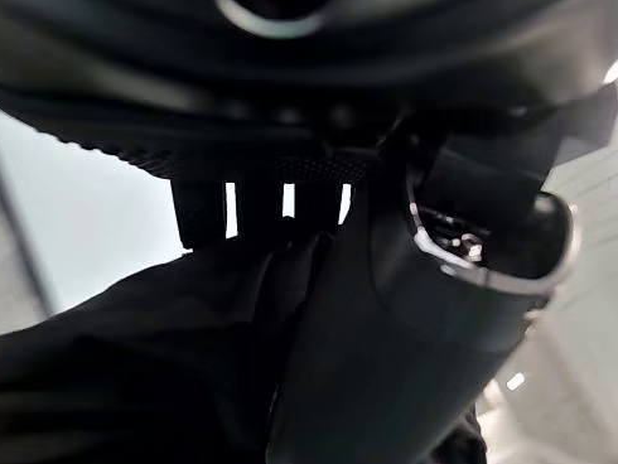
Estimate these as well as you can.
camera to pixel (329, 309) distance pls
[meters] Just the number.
0.077
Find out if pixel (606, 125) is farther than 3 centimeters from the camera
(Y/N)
Y
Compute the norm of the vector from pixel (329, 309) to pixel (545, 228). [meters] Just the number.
0.043
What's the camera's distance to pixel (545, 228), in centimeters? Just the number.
7.3
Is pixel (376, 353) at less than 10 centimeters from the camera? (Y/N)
Y
